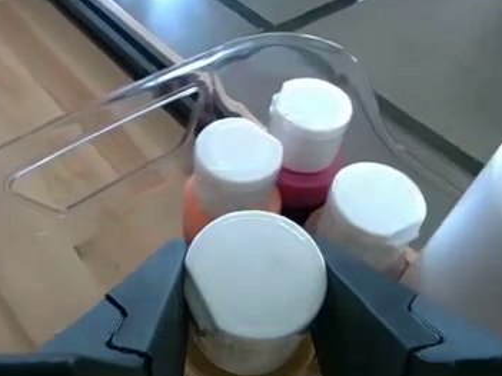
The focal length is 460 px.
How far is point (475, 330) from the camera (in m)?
0.064
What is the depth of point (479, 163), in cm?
140.5
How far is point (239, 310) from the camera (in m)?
0.083
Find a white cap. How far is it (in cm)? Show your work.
Pixel: (311, 105)
Endpoints: (289, 169), (321, 81)
Size in the image = √((321 − 289)² + (169 − 81)²) = 94 px
Real size ≈ 3.3 cm
Distance from the camera = focal length × real size ÷ size in the image = 460 × 3.3 ÷ 94 = 16.1 cm
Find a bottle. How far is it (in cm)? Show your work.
Pixel: (238, 155)
Endpoints: (188, 178), (274, 183)
Size in the image = √((274 − 188)² + (183 − 178)²) = 86 px
Real size ≈ 2.7 cm
Distance from the camera = focal length × real size ÷ size in the image = 460 × 2.7 ÷ 86 = 14.4 cm
